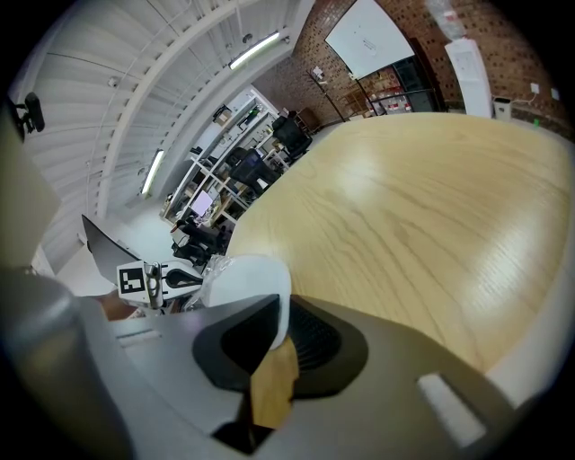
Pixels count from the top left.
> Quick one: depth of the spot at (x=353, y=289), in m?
0.106 m
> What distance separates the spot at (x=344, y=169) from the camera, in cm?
23.7 cm
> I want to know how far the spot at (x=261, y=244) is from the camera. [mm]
283 mm
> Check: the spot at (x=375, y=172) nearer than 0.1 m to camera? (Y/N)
N
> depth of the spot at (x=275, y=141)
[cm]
283.1 cm
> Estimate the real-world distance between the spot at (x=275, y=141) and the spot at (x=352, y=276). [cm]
340.9 cm
